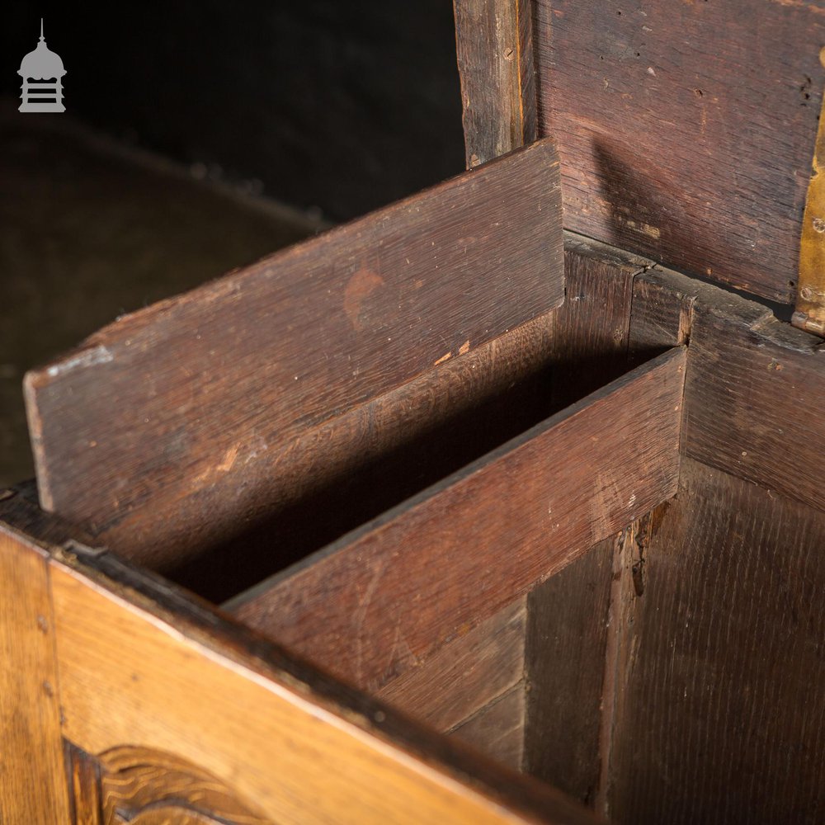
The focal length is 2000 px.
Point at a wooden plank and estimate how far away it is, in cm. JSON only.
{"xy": [289, 351], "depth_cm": 132.6}
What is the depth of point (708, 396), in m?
1.466
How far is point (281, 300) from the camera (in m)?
1.311
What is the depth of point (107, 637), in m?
1.197
